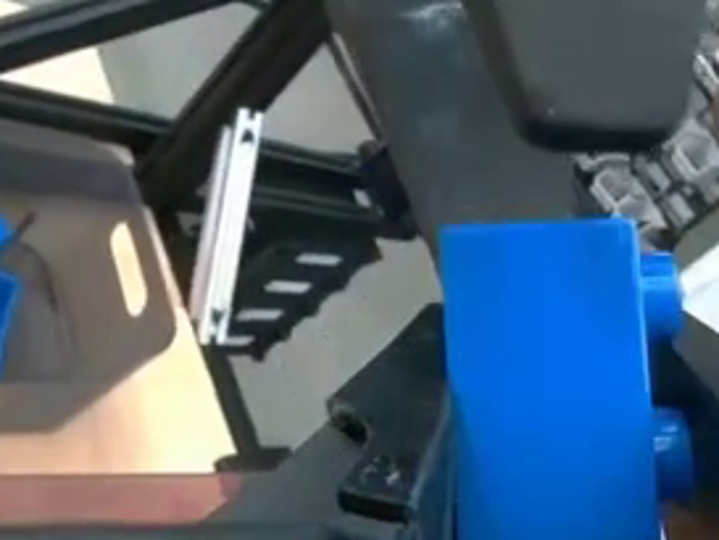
Input: Distance of the surface at (309,388) from the lens (cm)?
Output: Approximately 175.0 centimetres.
Input: Distance of the surface at (427,372) from the lens (cm)?
Output: Approximately 8.3 centimetres.
Input: Distance of the surface at (175,430) from the lens (cm)?
Output: Approximately 51.1 centimetres.
Input: Distance of the surface at (625,517) from the lens (cm)?
Output: Approximately 8.2 centimetres.
Input: Distance of the surface at (435,14) from the lens (cm)?
Output: Approximately 12.7 centimetres.
Input: Distance of the surface at (406,96) from the lens (cm)?
Output: Approximately 12.5 centimetres.
Input: what depth is the surface at (559,380) at
Report lengths in cm.
Output: Approximately 8.3 centimetres.
Input: Estimate, in the real 3D scene, the distance from the surface at (435,14) to the surface at (625,517). Report lengths in cm.
Output: Approximately 7.8 centimetres.
